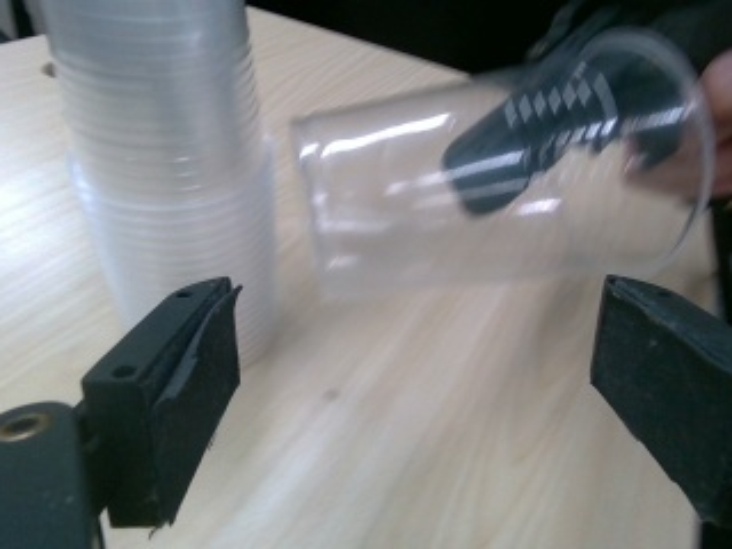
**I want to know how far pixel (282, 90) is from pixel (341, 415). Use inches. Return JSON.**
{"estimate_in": 12.7}

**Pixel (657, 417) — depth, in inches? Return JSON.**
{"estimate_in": 3.2}

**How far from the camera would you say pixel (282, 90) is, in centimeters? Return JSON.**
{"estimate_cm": 43.9}

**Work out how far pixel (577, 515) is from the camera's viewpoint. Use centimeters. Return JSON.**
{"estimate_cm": 19.3}

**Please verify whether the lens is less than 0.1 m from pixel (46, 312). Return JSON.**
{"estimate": false}

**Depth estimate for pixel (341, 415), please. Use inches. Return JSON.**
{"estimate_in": 8.4}

